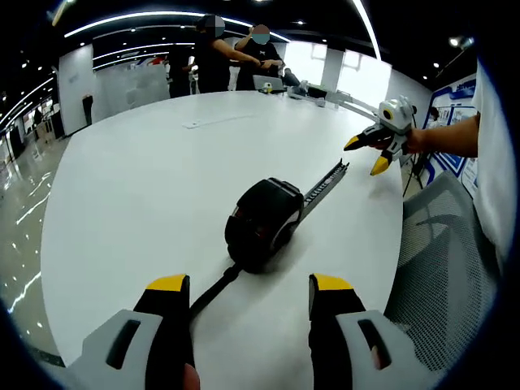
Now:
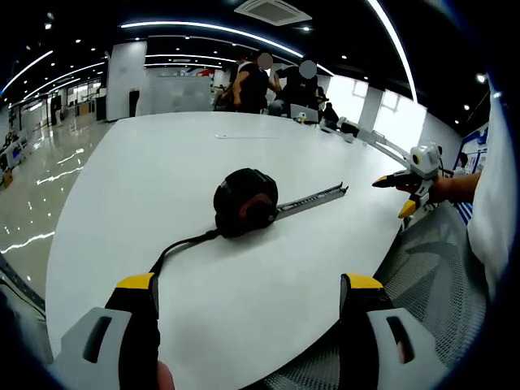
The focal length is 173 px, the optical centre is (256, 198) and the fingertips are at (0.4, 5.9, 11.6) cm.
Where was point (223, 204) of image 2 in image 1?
[242, 240]
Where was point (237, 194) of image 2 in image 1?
[261, 224]
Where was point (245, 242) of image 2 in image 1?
[274, 270]
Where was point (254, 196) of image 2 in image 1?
[285, 222]
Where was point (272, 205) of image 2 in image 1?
[298, 218]
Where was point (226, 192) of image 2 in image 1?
[244, 223]
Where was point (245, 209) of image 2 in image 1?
[275, 239]
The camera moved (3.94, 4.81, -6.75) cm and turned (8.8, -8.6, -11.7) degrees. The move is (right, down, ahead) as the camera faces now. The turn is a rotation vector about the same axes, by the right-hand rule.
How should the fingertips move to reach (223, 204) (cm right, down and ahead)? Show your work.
Match in image 1: (242, 240)
Lens distortion: small
With the camera's turn undone = (242, 240) rotated by (-8.8, 8.6, 11.7) degrees = (256, 268)
Shift in y = 268 - 204 = 64 px
Pixels from centre = 268 - 198 = 70 px
Depth = (focal length * move down - pixels from centre * move ahead) / shift = (173 * 4.81 - 70 * (-6.75)) / 64 = (832.13 - (-472.5)) / 64 = 1304.63 / 64 = 20.4 cm
Right of the camera = (x - centre x) * depth / focal length = (223 - 256) * 20.4 / 173 = -3.9 cm
Down from the camera = (y - centre y) * depth / focal length = (204 - 198) * 20.4 / 173 = 0.7 cm
Offset = (right, down, depth) - fingertips = (-3.9, 0.7, 20.4) - (0.4, 5.9, 11.6) = (-4.3, -5.2, 8.8) cm
Between the fingers? no
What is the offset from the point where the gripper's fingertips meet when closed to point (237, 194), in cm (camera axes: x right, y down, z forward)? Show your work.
Match in image 1: (261, 224)
Lens distortion: small
With the camera's turn undone = (261, 224) rotated by (-8.8, 8.6, 11.7) degrees = (279, 256)
Shift in y = 256 - 194 = 62 px
Pixels from centre = 256 - 198 = 58 px
Depth = (focal length * move down - pixels from centre * move ahead) / shift = (173 * 4.81 - 58 * (-6.75)) / 62 = (832.13 - (-391.5)) / 62 = 1223.63 / 62 = 19.7 cm
Right of the camera = (x - centre x) * depth / focal length = (237 - 256) * 19.7 / 173 = -2.2 cm
Down from the camera = (y - centre y) * depth / focal length = (194 - 198) * 19.7 / 173 = -0.5 cm
Offset = (right, down, depth) - fingertips = (-2.2, -0.5, 19.7) - (0.4, 5.9, 11.6) = (-2.6, -6.4, 8.1) cm
Between the fingers? no
